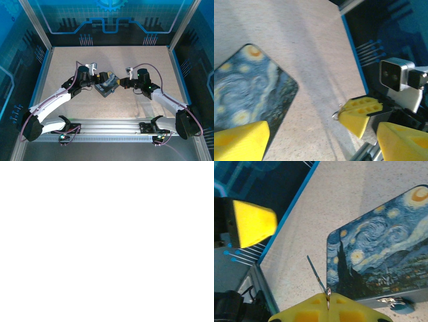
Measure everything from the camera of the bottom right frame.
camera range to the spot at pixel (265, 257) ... 68 centimetres.
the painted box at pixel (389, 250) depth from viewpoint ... 19 centimetres.
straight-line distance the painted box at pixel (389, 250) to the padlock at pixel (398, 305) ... 7 centimetres.
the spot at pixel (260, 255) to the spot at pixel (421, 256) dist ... 71 centimetres.
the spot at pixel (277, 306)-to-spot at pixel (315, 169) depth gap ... 22 centimetres.
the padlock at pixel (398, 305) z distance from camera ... 19 centimetres.
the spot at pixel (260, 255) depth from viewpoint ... 75 centimetres.
